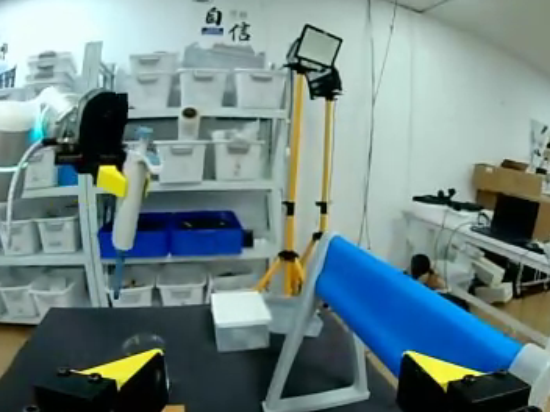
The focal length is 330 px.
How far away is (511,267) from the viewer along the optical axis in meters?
2.497

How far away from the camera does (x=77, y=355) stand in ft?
1.646

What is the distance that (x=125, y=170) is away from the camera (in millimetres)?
327

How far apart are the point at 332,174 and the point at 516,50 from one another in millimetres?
2823

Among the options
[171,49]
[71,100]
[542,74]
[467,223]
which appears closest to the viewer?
[71,100]

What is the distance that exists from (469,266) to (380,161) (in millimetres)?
1230

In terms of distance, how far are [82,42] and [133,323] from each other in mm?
2303

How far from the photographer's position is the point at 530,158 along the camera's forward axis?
3.169m

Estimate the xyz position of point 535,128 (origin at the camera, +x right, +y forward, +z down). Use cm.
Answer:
(321.9, 310.3, -107.5)

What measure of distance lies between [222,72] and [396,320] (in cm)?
182.1

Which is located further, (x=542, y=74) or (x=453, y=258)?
(x=542, y=74)

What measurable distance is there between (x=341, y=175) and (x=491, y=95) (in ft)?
6.816

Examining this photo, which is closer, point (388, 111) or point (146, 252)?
point (146, 252)

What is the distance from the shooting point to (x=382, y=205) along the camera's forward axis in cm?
273.7

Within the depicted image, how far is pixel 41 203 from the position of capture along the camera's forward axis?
1993 millimetres

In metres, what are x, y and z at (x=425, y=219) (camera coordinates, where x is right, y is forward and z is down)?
(1.060, 2.156, 0.076)

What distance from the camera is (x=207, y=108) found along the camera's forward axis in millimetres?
1783

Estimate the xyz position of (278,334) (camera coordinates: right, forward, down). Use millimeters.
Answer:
(7, 629, 258)

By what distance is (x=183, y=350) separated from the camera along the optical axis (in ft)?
1.844

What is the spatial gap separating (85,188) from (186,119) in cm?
71.3

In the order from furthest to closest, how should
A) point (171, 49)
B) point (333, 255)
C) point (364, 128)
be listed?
point (364, 128)
point (171, 49)
point (333, 255)

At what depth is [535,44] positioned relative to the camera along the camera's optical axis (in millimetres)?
2391

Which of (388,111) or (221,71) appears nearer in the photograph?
(221,71)
